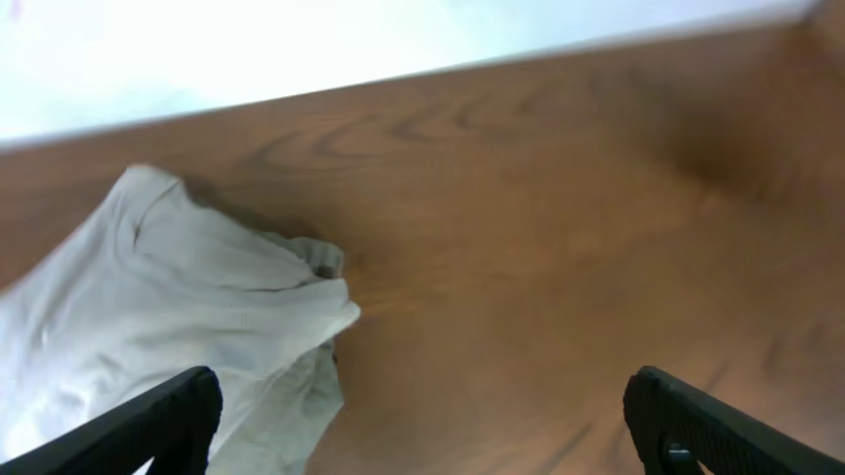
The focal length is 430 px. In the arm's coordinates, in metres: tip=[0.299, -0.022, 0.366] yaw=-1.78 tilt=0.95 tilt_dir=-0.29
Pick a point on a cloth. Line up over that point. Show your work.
Cloth: at (168, 292)
Where the gripper would land: (375, 448)
Gap right in the picture ≈ -0.159 m
Gap up in the picture ≈ 0.092 m
Picture right, in the arm's axes = (cos(yaw), sin(yaw)) = (cos(-1.78), sin(-1.78)) = (-0.208, -0.978)
Picture up, in the arm's axes = (-sin(yaw), cos(yaw)) = (0.978, -0.208)
Move = gap right × picture right + gap up × picture up = -0.159 × (-0.208, -0.978) + 0.092 × (0.978, -0.208) = (0.123, 0.136) m
Goal = tip + move = (0.299, -0.022) + (0.123, 0.136) = (0.422, 0.114) m
Distance to move = √(0.123² + 0.136²) = 0.183 m
Lined up before the move (within 0.02 m)? 0.183 ≥ 0.02, so no
